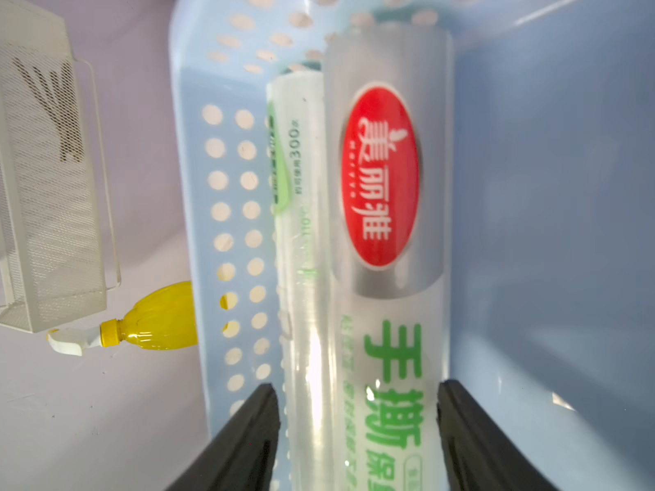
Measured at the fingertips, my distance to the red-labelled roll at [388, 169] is 0.073 m.
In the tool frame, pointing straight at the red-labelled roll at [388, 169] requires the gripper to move up.
